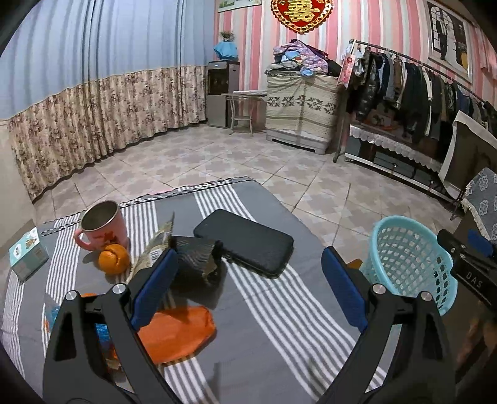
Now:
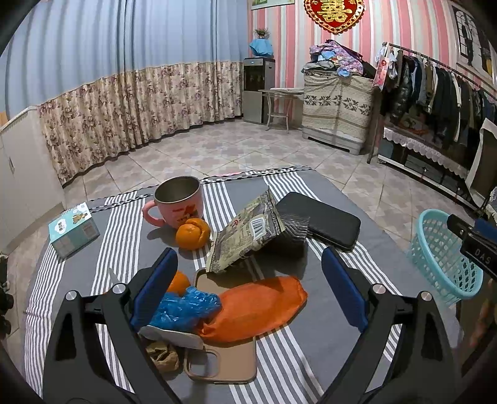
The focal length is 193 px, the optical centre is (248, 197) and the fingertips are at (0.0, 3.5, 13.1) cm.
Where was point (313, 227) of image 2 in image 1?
[232, 250]
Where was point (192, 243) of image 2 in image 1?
[112, 269]
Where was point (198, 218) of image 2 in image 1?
[117, 243]
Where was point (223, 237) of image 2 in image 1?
[137, 264]
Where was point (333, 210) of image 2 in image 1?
[259, 229]
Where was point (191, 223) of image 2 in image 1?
[109, 250]
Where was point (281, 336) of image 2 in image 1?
[187, 366]
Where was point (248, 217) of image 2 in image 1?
[150, 247]
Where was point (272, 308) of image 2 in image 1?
[176, 339]
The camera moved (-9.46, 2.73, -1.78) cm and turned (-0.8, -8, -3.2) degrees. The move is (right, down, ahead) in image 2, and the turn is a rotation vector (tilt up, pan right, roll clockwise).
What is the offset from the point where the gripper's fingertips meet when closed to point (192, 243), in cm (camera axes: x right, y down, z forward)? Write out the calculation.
In image 1: (112, 269)
Lens distortion: too large to triangulate
Depth ≈ 25.9 cm
Right of the camera ≈ -7.8 cm
Down from the camera ≈ 6.5 cm
Offset = (right, down, depth) - fingertips = (-7.8, 6.5, 25.9) - (0.0, 3.5, 13.1) = (-7.8, 3.0, 12.8) cm
Between the fingers? no
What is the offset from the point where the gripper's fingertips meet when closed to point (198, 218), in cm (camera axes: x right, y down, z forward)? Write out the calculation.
In image 1: (117, 243)
Lens distortion: too large to triangulate
Depth ≈ 30.3 cm
Right of the camera ≈ -8.1 cm
Down from the camera ≈ 3.3 cm
Offset = (right, down, depth) - fingertips = (-8.1, 3.3, 30.3) - (0.0, 3.5, 13.1) = (-8.1, -0.2, 17.2) cm
Between the fingers? no
